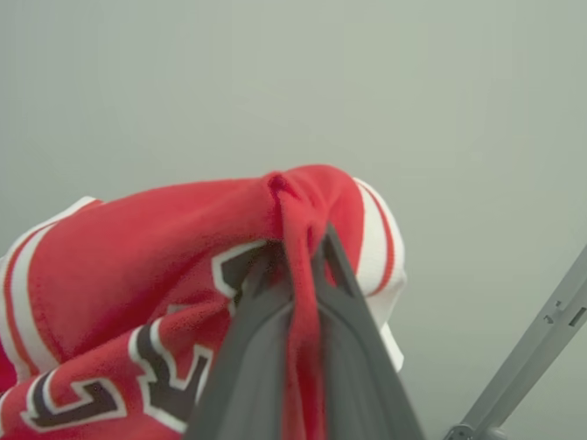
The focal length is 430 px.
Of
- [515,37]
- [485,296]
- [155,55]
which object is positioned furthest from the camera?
[485,296]

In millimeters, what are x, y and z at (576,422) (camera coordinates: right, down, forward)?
(459, 328, 688)

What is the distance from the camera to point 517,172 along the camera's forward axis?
537 mm

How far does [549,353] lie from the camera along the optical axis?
25.36 inches

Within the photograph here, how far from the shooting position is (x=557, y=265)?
577 mm

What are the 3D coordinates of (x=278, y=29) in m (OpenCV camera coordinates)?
(-0.019, -0.236, 0.519)

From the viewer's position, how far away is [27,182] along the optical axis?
67.9 centimetres

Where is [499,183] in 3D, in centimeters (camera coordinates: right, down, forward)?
(26.3, -4.8, 54.6)

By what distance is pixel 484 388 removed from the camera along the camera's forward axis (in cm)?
68.1

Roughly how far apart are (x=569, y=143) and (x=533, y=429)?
1.602ft

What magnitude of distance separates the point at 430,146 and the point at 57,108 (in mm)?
532

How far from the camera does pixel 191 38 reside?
21.32 inches

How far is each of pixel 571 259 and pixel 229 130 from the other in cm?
49.2

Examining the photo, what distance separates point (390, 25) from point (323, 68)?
0.09m

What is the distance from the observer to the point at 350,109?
54.2 cm

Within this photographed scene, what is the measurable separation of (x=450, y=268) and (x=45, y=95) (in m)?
0.64

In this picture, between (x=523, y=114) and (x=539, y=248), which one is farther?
(x=539, y=248)

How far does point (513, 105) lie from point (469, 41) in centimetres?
9.3

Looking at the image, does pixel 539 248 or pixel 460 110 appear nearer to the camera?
pixel 460 110

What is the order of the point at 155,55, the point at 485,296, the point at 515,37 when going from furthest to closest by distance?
1. the point at 485,296
2. the point at 155,55
3. the point at 515,37

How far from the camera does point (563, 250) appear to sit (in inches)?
22.36

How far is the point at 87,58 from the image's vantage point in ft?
1.89

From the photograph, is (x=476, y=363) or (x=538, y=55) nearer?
(x=538, y=55)
